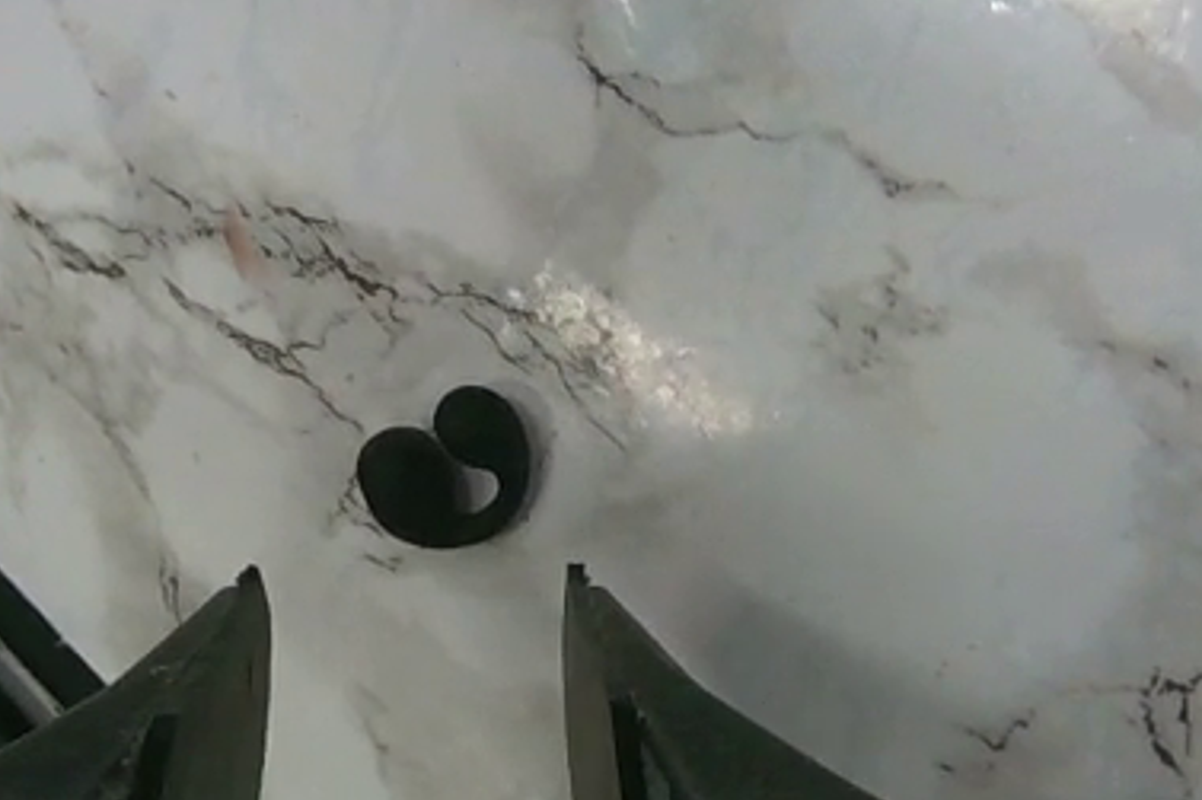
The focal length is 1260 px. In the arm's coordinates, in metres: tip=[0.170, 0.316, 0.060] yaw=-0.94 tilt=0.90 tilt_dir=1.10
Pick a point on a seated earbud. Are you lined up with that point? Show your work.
Seated earbud: pixel (409, 466)
Where the gripper would land if it went straight down: (578, 559)
Error right in the image ≈ -0.024 m
Error up in the image ≈ 0.014 m
Image right, in the arm's axes = (cos(yaw), sin(yaw)) = (cos(-0.94), sin(-0.94)) = (0.590, -0.808)
Image up, in the arm's axes = (-sin(yaw), cos(yaw)) = (0.808, 0.590)
Move = error right × image right + error up × image up = -0.024 × (0.590, -0.808) + 0.014 × (0.808, 0.590) = (-0.003, 0.028) m
New position = tip + move = (0.170, 0.316) + (-0.003, 0.028) = (0.167, 0.344) m
Length of the move = √((-0.003)² + 0.028²) = 0.028 m
Lined up (within 0.02 m)? 0.028 ≥ 0.02, so no
